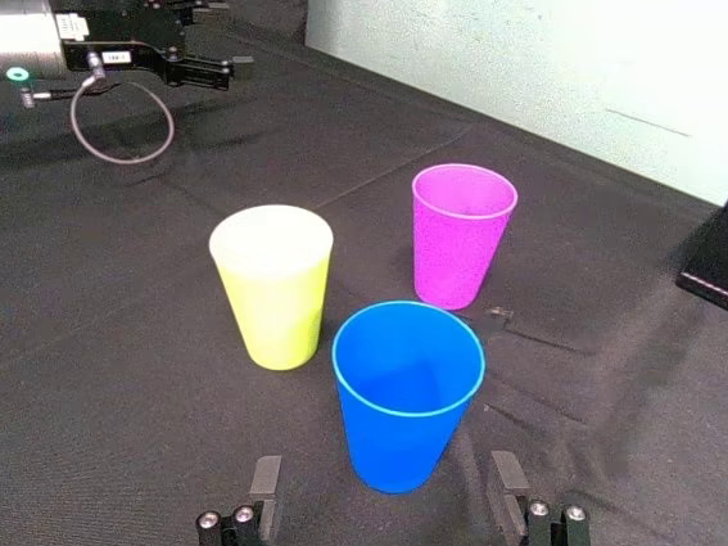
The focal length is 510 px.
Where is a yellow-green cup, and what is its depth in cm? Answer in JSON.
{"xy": [270, 251], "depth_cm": 29.6}
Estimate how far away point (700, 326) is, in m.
0.346
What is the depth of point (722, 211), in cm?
33.2
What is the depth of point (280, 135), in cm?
53.7
